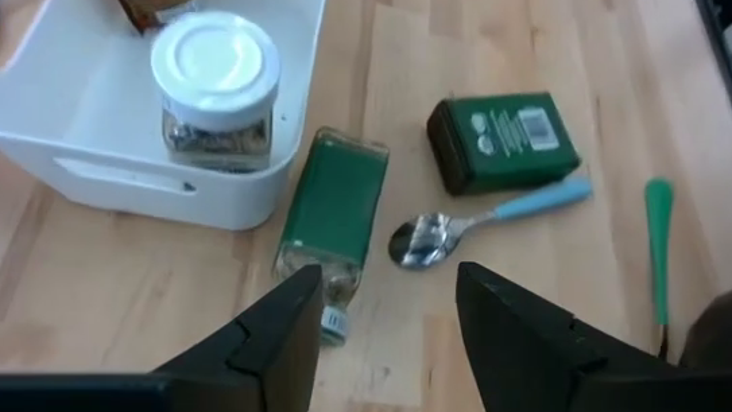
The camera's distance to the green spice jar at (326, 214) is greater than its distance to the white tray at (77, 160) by 4.7 cm.
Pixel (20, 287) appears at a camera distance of 20.6 cm.
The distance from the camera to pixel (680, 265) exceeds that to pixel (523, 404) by 22.6 cm.
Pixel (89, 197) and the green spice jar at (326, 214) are 12.0 cm apart.
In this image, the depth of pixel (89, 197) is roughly 21.3 cm.
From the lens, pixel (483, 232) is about 27.7 cm away.
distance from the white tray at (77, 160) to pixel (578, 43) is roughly 37.8 cm
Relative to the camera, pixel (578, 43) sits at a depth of 37.3 cm.
